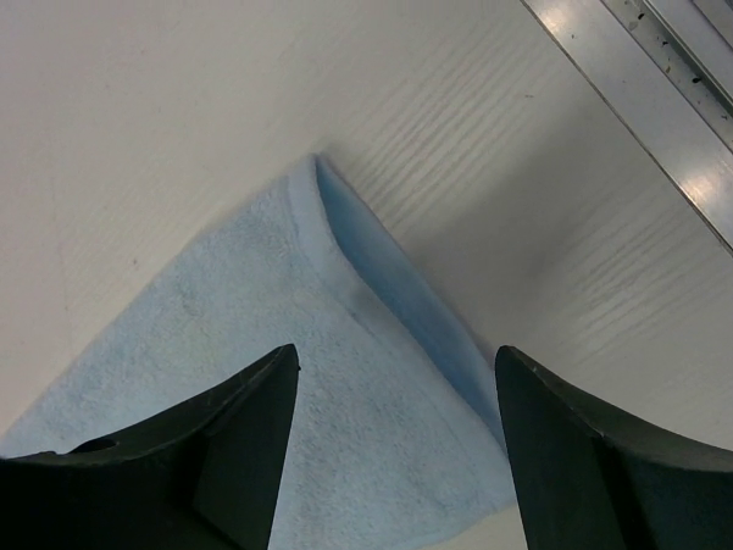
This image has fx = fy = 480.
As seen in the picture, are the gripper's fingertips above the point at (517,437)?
yes
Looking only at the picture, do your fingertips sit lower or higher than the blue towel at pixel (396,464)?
higher
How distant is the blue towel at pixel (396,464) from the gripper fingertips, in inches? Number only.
3.2
